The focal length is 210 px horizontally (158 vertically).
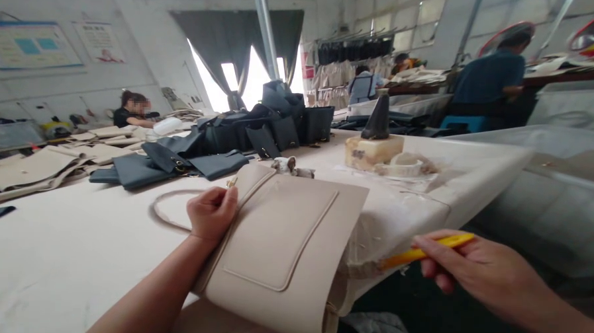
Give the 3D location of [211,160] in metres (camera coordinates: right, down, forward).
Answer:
(-0.331, -0.034, 0.791)

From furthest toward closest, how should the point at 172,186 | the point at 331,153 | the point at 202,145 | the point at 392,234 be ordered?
1. the point at 202,145
2. the point at 331,153
3. the point at 172,186
4. the point at 392,234

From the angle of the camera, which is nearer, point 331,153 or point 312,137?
point 331,153

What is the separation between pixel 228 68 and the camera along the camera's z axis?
667.8 centimetres

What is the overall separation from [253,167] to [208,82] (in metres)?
7.389

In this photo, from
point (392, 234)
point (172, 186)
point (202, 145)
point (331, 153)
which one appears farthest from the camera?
point (202, 145)

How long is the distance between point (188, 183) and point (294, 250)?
2.066 feet

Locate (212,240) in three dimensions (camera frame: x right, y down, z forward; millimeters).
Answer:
(-113, 133, 257)

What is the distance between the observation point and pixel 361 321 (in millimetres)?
776

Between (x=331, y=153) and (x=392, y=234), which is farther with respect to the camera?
(x=331, y=153)

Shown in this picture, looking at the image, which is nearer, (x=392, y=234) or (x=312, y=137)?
(x=392, y=234)

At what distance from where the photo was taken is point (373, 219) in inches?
16.47

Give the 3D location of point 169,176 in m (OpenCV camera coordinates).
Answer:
(-0.477, 0.044, 0.735)

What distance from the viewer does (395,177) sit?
1.945 feet

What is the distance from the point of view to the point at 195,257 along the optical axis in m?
0.232

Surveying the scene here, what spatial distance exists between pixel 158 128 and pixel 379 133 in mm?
1589

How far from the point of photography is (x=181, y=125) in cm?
174.6

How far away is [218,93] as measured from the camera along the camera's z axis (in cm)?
678.2

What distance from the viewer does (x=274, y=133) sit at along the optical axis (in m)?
0.902

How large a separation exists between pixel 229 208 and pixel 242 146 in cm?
81.4

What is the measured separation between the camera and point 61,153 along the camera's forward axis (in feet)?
3.170

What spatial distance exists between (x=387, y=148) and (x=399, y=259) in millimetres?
433

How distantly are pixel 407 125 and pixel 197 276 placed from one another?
1.374m
